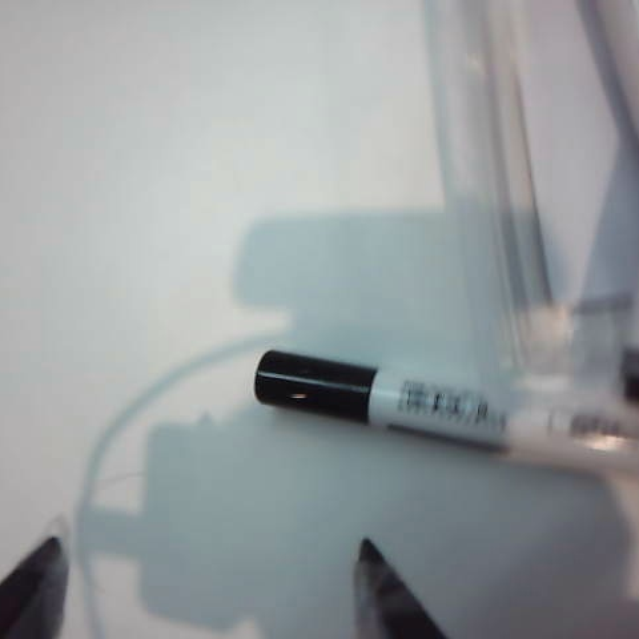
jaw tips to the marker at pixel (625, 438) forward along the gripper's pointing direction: 4.2 cm
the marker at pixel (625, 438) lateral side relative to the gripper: right
